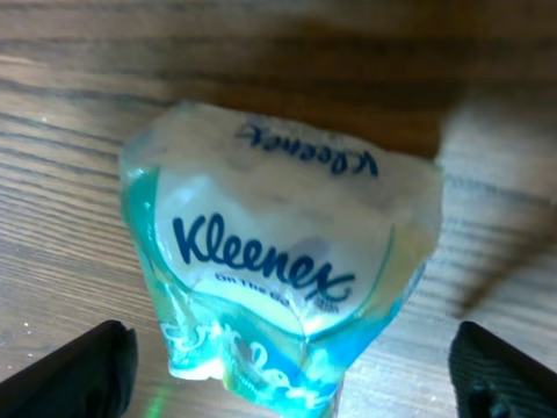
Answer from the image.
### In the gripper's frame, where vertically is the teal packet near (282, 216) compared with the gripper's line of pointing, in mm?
Up by 47 millimeters.

